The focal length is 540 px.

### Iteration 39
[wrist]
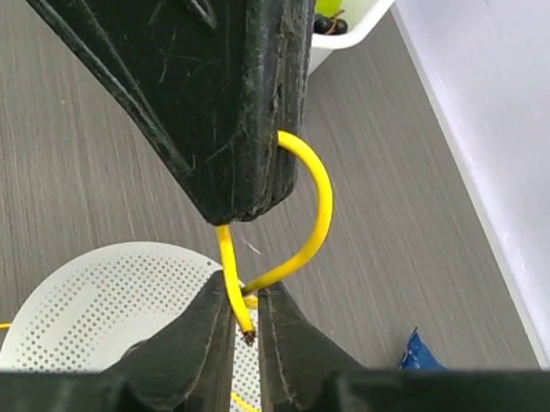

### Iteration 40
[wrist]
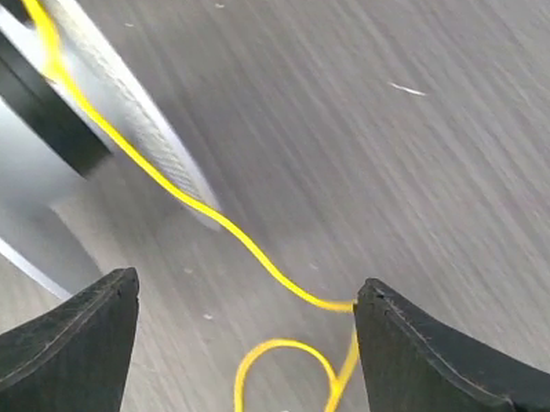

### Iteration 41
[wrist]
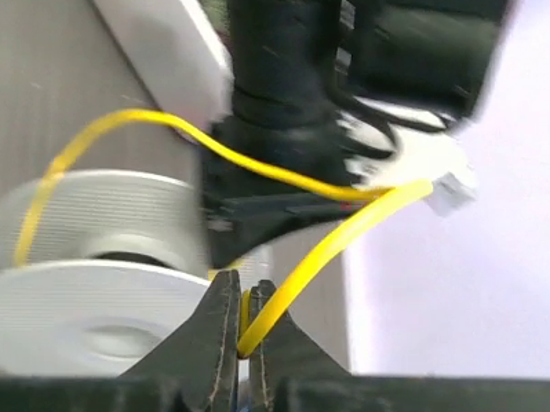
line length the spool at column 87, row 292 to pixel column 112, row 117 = 31.9 centimeters
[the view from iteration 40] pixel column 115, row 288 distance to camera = 12.8 centimeters
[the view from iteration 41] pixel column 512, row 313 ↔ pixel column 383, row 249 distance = 20.7 centimeters
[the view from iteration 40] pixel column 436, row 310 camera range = 35.1 centimeters
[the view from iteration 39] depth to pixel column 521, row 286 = 66.9 centimeters
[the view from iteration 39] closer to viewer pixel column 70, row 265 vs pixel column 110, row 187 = Pixel column 70, row 265
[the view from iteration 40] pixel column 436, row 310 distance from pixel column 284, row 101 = 18.0 centimeters
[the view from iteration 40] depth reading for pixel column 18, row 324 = 36.4 centimeters
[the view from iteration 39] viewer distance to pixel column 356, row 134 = 65.4 centimeters
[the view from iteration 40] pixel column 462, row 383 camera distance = 7.6 centimeters
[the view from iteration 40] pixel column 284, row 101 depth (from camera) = 39.8 centimeters
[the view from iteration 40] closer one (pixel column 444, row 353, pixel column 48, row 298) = Pixel column 444, row 353
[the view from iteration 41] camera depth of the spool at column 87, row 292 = 28.7 centimeters
